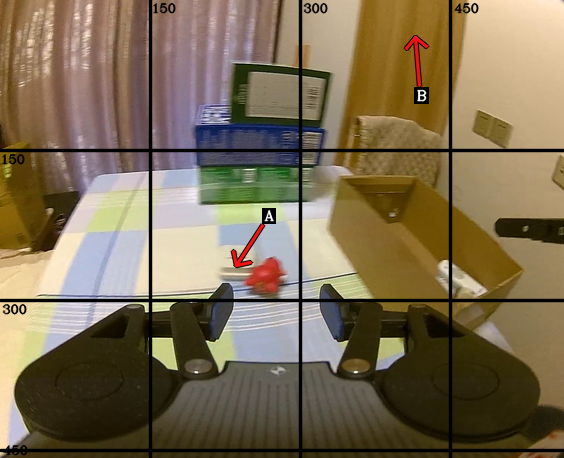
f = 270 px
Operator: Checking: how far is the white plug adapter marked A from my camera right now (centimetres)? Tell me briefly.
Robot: I'd estimate 42.3 cm.
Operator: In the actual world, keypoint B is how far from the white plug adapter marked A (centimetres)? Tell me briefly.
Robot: Around 90.6 cm.
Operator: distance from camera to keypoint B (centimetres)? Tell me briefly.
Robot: It's roughly 65.3 cm from the lens.
